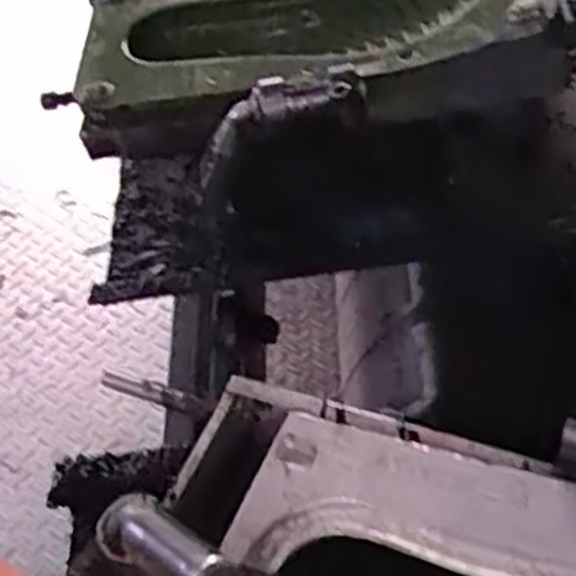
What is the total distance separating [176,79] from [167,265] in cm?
15.5

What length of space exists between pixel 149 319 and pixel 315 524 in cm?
110.3

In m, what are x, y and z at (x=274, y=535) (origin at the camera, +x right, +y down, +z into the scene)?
(-0.007, 0.118, 0.408)

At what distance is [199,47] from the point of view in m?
0.66

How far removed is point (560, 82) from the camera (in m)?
0.60

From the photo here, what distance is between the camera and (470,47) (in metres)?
0.58

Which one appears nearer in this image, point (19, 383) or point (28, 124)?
point (19, 383)

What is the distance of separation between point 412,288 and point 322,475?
43.2cm

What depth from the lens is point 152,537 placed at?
15.37 inches

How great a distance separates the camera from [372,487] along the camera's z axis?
0.41 meters

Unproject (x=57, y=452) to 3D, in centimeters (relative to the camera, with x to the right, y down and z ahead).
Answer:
(-36.0, 25.8, 137.2)

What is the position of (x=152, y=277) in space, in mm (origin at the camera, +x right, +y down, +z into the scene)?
(-109, -9, 705)

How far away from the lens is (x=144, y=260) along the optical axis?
732 mm

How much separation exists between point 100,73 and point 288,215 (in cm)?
19.9

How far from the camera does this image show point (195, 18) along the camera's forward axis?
68.6 cm

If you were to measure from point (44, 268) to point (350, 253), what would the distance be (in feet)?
3.43

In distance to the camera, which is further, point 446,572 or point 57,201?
point 57,201

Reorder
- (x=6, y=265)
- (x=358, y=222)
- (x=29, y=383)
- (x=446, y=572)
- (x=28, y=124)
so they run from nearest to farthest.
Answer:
(x=446, y=572), (x=358, y=222), (x=29, y=383), (x=6, y=265), (x=28, y=124)

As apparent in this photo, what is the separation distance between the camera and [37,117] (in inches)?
75.01

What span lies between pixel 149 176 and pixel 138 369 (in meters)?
0.70

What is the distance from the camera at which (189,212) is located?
76.5cm

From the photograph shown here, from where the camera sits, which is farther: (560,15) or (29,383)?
(29,383)

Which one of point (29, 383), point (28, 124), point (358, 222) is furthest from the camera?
point (28, 124)
